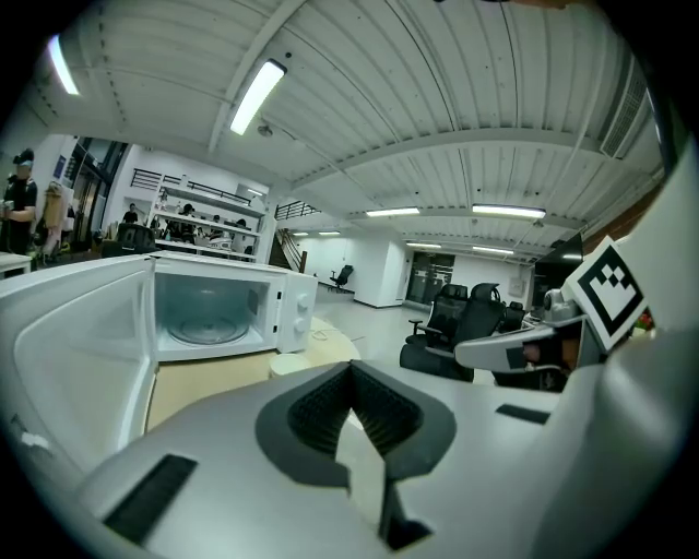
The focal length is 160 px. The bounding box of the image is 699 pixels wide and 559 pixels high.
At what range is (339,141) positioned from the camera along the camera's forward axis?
208.6 cm

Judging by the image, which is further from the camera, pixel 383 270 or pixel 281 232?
pixel 281 232

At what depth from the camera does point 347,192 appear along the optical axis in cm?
375.8

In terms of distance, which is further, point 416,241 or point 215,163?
point 416,241

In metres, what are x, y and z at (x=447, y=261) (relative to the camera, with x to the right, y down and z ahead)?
(3.277, -0.597, 5.034)

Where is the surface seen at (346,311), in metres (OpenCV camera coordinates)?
(-0.058, 0.894, 4.503)

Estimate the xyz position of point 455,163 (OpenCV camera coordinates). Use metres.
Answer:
(1.605, -1.746, 1.924)

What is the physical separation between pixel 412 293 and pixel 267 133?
5751 millimetres

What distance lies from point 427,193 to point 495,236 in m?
2.82

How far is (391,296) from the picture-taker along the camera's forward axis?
228.13 inches

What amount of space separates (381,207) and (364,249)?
1981mm

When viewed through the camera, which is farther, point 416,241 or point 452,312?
point 416,241

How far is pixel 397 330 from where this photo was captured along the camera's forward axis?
361.5 cm

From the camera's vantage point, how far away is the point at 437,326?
1.96 metres

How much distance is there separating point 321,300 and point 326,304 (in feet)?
0.93

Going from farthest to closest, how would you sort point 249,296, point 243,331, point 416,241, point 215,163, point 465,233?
point 416,241, point 465,233, point 215,163, point 249,296, point 243,331

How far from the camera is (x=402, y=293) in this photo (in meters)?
5.98

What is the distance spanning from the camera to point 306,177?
128.21 inches

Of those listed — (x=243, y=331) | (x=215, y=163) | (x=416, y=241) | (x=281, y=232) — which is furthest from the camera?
(x=281, y=232)

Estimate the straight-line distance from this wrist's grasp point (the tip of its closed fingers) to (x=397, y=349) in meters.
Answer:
2.77

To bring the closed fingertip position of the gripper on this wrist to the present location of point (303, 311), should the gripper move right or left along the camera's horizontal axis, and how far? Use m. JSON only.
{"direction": "left", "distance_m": 0.151}

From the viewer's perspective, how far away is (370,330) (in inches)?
131.18

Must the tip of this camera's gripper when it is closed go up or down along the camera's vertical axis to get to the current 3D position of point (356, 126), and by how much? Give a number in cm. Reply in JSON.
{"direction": "up", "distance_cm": 209.1}

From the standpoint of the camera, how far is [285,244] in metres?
6.35

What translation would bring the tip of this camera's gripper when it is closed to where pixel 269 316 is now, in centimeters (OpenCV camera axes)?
(-24.6, 5.7, 35.2)

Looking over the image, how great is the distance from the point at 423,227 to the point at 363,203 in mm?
2082

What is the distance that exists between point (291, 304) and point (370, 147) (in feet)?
8.85
